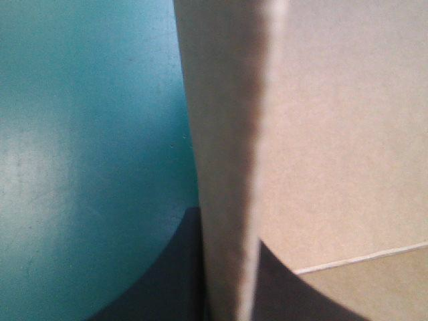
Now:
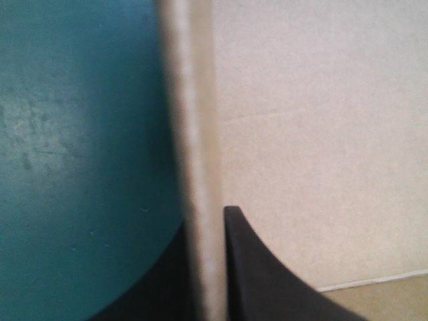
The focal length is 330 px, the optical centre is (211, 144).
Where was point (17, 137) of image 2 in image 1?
[160, 77]
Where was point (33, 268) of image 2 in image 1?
[149, 156]
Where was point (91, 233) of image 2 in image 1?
[186, 138]
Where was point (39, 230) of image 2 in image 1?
[158, 132]
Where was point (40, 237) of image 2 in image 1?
[158, 137]
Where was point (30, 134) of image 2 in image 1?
[167, 77]
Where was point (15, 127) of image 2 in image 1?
[161, 72]
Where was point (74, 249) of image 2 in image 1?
[175, 147]
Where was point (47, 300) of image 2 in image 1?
[152, 180]
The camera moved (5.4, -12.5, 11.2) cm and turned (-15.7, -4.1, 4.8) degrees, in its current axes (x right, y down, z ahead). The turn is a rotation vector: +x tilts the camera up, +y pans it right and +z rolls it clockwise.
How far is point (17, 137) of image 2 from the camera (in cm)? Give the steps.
Match in image 1: (160, 77)
Lens distortion: small
Corrected for the turn = (160, 77) rotated by (15.7, 4.1, -4.8) degrees = (170, -20)
Shift in y = -20 - 137 = -157 px
Pixels from centre = -20 - 144 = -164 px
Depth = (focal length × move down - pixels from centre × move ahead) / shift = (330 × (-12.5) - (-164) × 11.2) / (-157) = (-4125 - (-1836.8)) / (-157) = -2288.2 / (-157) = 14.6 cm
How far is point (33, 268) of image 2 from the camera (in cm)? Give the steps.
Match in image 1: (149, 156)
Lens distortion: small
Corrected for the turn = (149, 156) rotated by (15.7, 4.1, -4.8) degrees = (169, 69)
Shift in y = 69 - 268 = -199 px
Pixels from centre = 69 - 144 = -75 px
Depth = (focal length × move down - pixels from centre × move ahead) / shift = (330 × (-12.5) - (-75) × 11.2) / (-199) = (-4125 - (-840)) / (-199) = -3285 / (-199) = 16.5 cm
